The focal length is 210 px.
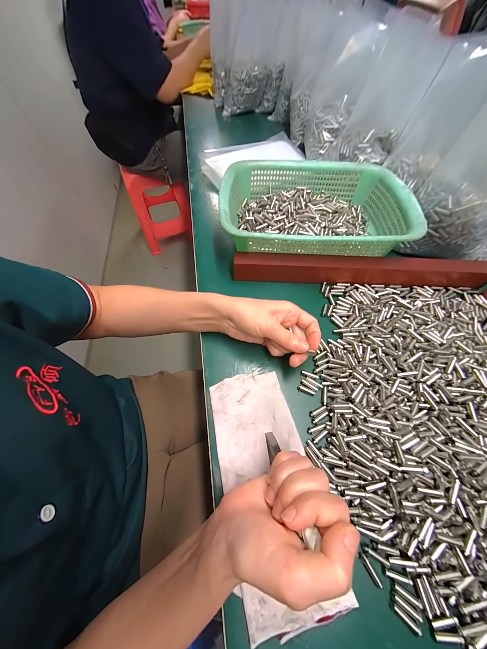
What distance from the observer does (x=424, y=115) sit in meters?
0.331

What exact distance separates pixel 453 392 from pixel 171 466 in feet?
1.392

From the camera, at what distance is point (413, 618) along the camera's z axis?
0.535 feet

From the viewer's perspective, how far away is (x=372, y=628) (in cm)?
35.6

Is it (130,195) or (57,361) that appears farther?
(130,195)

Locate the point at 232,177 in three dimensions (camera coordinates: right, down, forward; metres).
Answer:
(-0.019, -0.257, 0.367)

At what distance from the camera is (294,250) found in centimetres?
31.7

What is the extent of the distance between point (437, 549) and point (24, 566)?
0.996ft

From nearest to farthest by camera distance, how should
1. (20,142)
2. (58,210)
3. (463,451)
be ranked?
(463,451) < (20,142) < (58,210)

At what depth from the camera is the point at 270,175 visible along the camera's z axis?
1.334 feet

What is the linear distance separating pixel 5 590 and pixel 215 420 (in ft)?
0.534

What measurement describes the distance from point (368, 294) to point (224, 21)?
2.994 feet

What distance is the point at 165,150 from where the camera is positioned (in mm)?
986

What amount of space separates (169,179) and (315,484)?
1.319 metres

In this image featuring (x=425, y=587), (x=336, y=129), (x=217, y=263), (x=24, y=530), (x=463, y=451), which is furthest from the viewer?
(x=336, y=129)

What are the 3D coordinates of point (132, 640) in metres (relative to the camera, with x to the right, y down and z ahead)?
(-0.081, 0.230, 0.153)

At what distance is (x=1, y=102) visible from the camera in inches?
31.68

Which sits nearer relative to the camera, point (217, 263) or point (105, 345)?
point (217, 263)

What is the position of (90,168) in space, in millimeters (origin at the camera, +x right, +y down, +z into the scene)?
(-765, -779, 1049)

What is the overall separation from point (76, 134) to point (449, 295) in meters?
1.400

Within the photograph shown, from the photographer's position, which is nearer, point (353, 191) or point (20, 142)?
point (353, 191)

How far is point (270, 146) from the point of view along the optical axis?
1.757 feet

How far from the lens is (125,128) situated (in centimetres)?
96.1
